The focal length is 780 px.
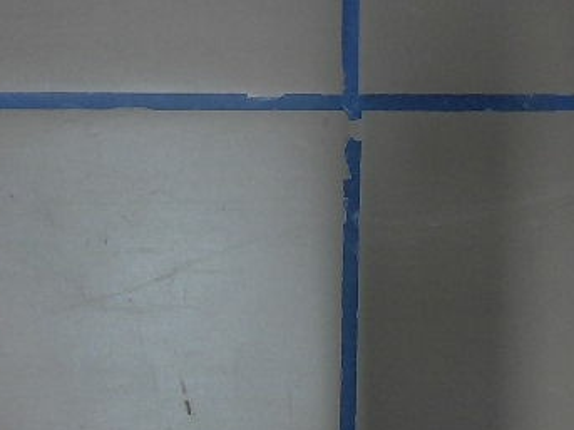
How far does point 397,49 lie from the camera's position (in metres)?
0.46

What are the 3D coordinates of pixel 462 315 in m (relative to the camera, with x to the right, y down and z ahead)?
(0.110, 0.063, 0.485)

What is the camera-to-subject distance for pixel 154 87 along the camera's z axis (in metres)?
0.47

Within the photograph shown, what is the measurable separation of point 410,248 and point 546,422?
0.14 m

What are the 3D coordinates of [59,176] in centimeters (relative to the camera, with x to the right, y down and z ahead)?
(-14.0, -2.4, 47.9)

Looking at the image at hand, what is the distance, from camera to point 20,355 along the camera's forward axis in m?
0.50

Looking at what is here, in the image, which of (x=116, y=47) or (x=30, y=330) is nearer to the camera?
(x=116, y=47)

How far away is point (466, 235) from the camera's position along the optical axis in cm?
47.6

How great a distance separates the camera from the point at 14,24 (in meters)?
0.47

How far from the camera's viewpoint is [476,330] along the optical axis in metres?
0.49

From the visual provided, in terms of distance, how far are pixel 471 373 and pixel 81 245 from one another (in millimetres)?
258

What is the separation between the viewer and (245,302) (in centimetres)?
48.8

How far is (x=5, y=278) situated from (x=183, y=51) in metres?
0.18

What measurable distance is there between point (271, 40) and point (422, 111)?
99 mm

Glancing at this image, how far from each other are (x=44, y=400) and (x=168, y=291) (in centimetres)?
11.0

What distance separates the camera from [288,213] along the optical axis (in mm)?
478

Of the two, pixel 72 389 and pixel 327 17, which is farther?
pixel 72 389

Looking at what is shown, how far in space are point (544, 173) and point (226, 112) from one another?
196mm

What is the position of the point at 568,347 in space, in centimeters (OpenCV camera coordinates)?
(17.7, 8.3, 48.5)

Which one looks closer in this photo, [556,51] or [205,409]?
[556,51]

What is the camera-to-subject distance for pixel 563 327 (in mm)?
484
